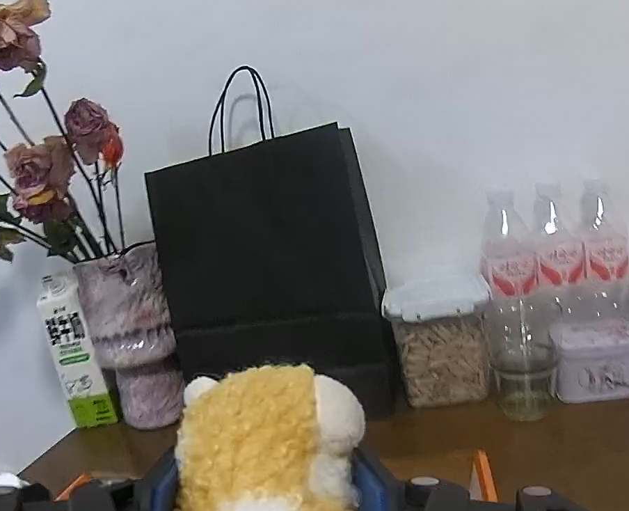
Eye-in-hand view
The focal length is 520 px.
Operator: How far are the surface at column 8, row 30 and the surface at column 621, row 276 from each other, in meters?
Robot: Looks like 0.704 m.
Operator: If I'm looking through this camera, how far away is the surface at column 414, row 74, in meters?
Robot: Its depth is about 0.613 m.
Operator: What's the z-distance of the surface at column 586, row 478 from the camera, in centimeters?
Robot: The surface at column 586, row 478 sits about 36.4 cm away.
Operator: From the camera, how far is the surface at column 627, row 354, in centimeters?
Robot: Somewhere near 47.7 cm.
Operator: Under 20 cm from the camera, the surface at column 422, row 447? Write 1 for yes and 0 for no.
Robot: 0
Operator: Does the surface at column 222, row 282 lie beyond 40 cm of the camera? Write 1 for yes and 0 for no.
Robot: 1
